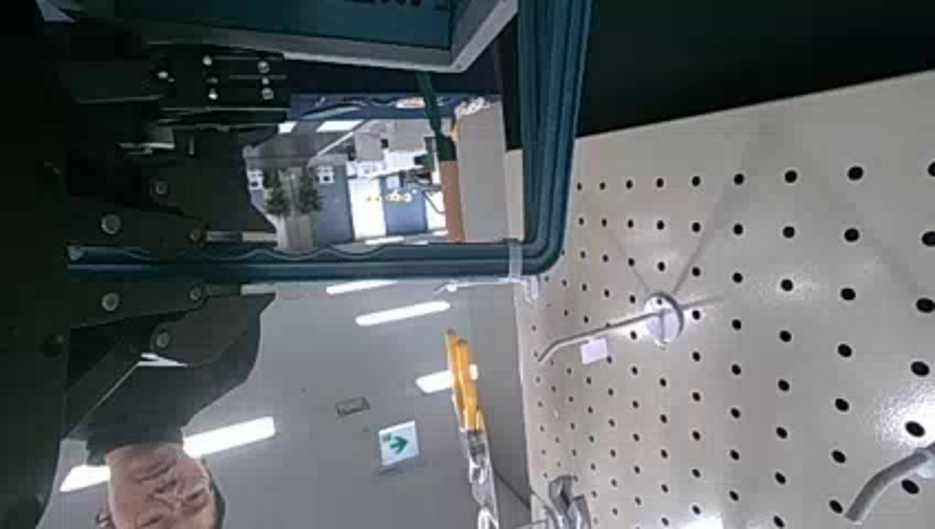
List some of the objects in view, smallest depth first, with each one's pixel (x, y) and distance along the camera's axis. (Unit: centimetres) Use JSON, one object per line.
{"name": "white pegboard", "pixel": [797, 239], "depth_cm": 24.6}
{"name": "metal pegboard hook", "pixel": [662, 316], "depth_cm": 33.3}
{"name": "yellow handled tool", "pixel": [459, 355], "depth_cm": 45.3}
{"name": "green exit sign", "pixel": [398, 444], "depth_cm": 339.8}
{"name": "ceiling light", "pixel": [437, 382], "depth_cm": 388.4}
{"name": "ceiling light", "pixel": [420, 309], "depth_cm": 451.6}

